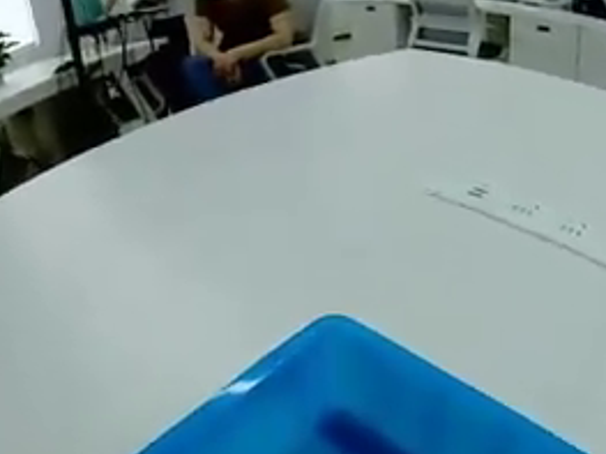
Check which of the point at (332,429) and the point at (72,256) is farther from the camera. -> The point at (72,256) is deeper.
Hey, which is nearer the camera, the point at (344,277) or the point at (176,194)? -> The point at (344,277) sits closer.
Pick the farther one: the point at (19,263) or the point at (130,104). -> My answer is the point at (130,104).
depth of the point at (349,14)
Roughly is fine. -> Approximately 2.62 meters.
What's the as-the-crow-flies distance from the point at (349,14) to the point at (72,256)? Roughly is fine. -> My estimate is 2.62 meters.
